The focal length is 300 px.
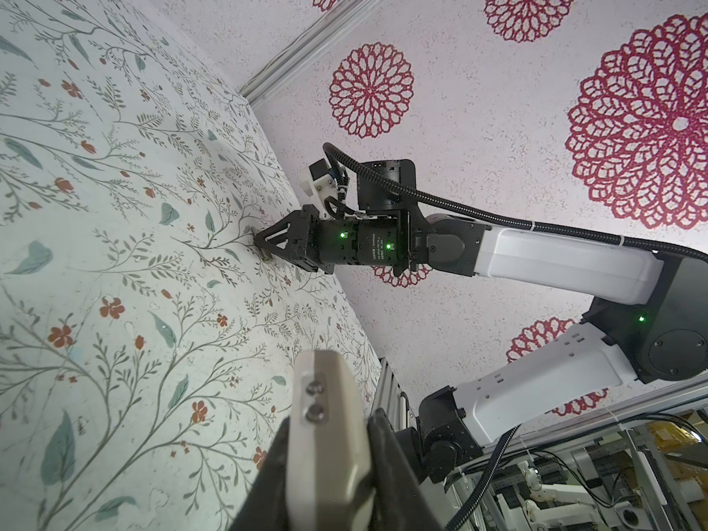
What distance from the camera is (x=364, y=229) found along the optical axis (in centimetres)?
36.3

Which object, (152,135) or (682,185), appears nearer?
(152,135)

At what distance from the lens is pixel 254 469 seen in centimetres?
24.8

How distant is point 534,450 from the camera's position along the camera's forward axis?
0.730 metres

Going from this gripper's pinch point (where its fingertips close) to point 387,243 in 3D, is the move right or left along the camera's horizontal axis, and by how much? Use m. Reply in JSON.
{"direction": "right", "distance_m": 0.045}

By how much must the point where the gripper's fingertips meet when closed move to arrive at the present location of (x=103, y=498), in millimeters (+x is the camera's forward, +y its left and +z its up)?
(55, 125, -66)

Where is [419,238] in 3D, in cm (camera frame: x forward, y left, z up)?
(34.1, -7.2, 2.9)

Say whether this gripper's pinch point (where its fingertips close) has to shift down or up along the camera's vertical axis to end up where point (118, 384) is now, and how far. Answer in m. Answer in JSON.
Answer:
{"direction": "down", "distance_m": 0.021}

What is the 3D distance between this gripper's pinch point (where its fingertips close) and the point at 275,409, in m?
0.239

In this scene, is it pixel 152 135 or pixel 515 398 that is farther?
pixel 515 398

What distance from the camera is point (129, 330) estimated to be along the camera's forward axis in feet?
0.660

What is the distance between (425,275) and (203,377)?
584 mm

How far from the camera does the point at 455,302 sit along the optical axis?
0.734 m

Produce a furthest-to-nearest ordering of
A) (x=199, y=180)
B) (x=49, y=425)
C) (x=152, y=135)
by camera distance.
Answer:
(x=199, y=180), (x=152, y=135), (x=49, y=425)

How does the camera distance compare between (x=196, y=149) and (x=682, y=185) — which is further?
(x=682, y=185)

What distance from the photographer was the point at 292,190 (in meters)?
0.718

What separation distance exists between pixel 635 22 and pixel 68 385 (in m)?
0.986

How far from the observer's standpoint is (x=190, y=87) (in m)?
0.473

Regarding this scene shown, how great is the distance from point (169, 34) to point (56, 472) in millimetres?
624

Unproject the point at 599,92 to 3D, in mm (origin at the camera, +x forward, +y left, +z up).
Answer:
(641, -498, 330)

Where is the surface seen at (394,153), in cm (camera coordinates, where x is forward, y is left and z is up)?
(73.4, -9.5, 25.8)

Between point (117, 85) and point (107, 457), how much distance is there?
34.6 centimetres

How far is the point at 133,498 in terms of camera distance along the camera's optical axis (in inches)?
6.35

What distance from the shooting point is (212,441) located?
222 mm

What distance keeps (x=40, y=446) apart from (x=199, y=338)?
0.123m

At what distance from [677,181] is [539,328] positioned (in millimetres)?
368

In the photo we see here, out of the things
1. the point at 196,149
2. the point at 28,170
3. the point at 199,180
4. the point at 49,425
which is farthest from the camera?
the point at 196,149
